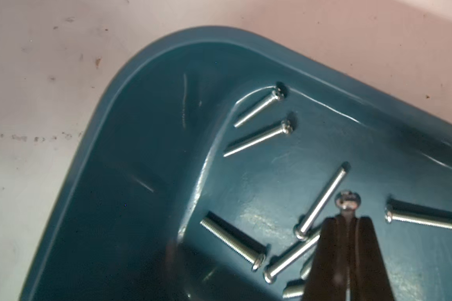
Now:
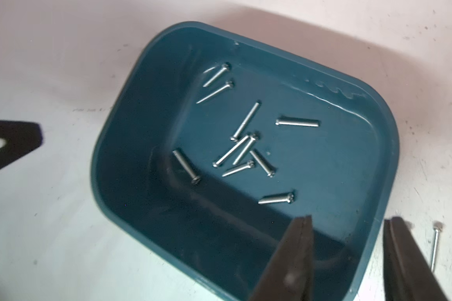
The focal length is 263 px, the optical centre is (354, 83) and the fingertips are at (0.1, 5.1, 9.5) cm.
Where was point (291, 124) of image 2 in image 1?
[414, 222]
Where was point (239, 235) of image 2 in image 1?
out of view
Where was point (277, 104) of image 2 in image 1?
[381, 176]
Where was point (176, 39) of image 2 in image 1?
[178, 61]
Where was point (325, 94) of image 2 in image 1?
out of view
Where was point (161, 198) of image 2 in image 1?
out of view
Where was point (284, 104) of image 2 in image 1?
[395, 176]
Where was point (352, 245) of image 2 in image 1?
out of view
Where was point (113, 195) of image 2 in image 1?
out of view
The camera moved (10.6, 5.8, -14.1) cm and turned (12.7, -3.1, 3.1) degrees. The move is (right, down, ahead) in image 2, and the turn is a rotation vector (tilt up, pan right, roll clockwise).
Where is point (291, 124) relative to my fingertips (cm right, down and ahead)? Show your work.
In image 1: (414, 222)
Lens distortion: small
With the camera's turn undone = (414, 222) rotated by (-12.7, 3.1, -3.1) degrees = (451, 307)
Disparity in y = 307 - 124 = 183 px
Pixels from centre = 307 - 83 = 224 px
Depth = (focal length × move down - pixels from centre × move ahead) / disparity = (263 × 5.8 - 224 × (-14.1)) / 183 = (1525.4 - (-3158.4)) / 183 = 4683.8 / 183 = 25.6 cm
Right of the camera ≈ -6.1 cm
Down from the camera ≈ 3.7 cm
Offset = (right, down, depth) - fingertips = (-6.1, 3.7, 25.6) - (0.1, 5.1, 9.5) = (-6.2, -1.4, 16.1) cm
Between the fingers? no
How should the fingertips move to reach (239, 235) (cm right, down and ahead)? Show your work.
In image 1: out of view, so can't triangulate
Depth ≈ 23.9 cm
Right of the camera ≈ -10.4 cm
Down from the camera ≈ 12.9 cm
Offset = (right, down, depth) - fingertips = (-10.4, 12.9, 23.9) - (0.1, 5.1, 9.5) = (-10.5, 7.8, 14.4) cm
Between the fingers? no
